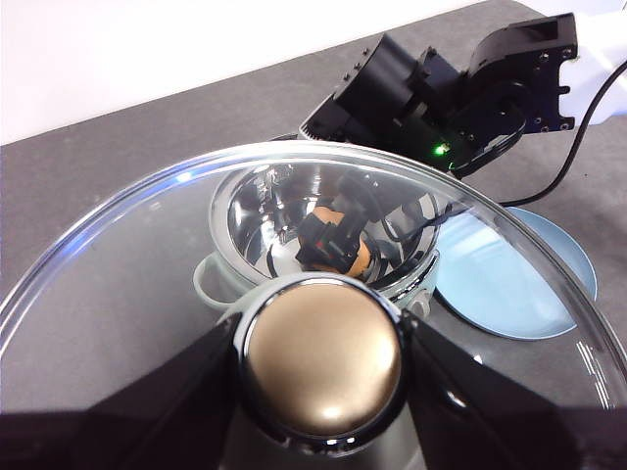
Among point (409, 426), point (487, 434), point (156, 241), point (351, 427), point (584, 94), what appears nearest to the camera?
point (487, 434)

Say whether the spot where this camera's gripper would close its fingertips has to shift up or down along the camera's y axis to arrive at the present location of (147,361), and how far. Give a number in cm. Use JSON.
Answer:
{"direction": "down", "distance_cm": 11.2}

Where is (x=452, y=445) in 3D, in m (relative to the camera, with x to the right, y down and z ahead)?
(0.027, 0.043, 0.091)

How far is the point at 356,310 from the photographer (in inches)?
4.34

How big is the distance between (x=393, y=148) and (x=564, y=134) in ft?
1.785

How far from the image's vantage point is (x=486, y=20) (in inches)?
40.46

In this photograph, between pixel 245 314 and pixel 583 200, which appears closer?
pixel 245 314

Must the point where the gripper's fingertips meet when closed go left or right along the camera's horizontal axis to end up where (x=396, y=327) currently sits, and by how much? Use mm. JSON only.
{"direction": "right", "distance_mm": 19}

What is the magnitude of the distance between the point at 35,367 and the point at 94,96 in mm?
468

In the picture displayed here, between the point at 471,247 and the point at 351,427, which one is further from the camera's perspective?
the point at 471,247

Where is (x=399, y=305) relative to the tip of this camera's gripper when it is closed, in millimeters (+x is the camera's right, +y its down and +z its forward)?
(72, 38, 275)

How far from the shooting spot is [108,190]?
0.672 meters

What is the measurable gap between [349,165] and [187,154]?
0.578 m

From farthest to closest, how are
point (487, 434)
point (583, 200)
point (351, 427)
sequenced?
point (583, 200) > point (351, 427) > point (487, 434)

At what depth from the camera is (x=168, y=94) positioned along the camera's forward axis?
2.698 feet

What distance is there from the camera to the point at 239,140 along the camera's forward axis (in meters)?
0.743

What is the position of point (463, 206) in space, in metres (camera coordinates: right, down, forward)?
(0.059, -0.012, 0.185)

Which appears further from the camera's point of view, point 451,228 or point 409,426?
point 451,228

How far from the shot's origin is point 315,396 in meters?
0.100

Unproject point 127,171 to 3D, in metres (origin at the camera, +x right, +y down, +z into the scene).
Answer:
(-0.301, -0.100, 0.697)

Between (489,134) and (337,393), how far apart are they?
0.287m

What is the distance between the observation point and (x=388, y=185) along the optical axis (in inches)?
8.21

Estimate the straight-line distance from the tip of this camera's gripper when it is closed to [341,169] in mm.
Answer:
94

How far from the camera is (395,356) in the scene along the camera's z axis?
10.8 cm

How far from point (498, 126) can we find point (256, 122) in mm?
519

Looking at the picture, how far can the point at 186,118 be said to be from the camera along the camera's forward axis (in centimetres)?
78.5

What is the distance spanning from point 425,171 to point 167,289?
0.434 m
